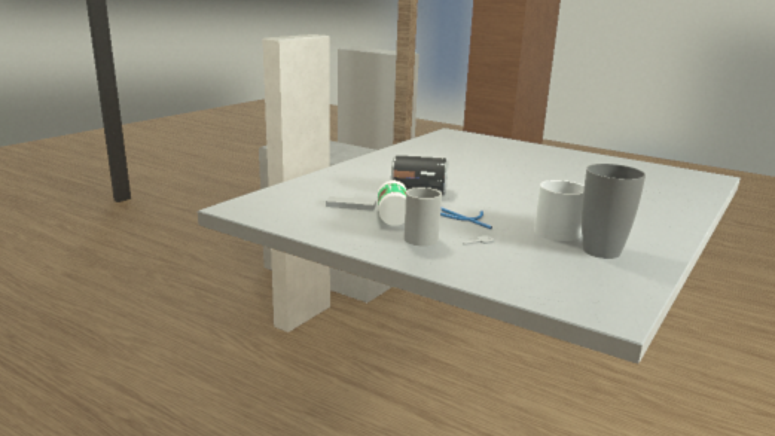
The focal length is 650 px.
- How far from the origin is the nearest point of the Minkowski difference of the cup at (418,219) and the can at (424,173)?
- 0.186 m
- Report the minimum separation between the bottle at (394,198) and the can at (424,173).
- 0.035 m
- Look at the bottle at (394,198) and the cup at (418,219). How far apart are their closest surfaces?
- 0.036 m
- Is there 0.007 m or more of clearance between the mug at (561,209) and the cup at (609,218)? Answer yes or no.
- Yes
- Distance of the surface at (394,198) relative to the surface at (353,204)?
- 0.117 m
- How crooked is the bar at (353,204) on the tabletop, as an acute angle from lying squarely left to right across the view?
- 9°
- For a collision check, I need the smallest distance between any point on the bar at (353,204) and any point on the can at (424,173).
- 0.067 m
